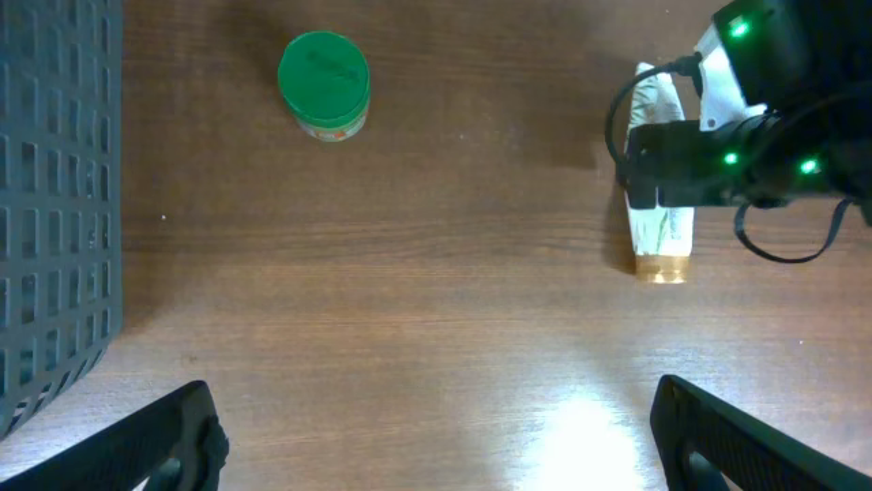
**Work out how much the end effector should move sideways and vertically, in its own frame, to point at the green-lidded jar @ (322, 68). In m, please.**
Move the gripper 0.084 metres left and 0.047 metres up.

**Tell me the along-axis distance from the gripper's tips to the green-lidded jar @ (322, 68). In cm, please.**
Something like 27.6 centimetres.

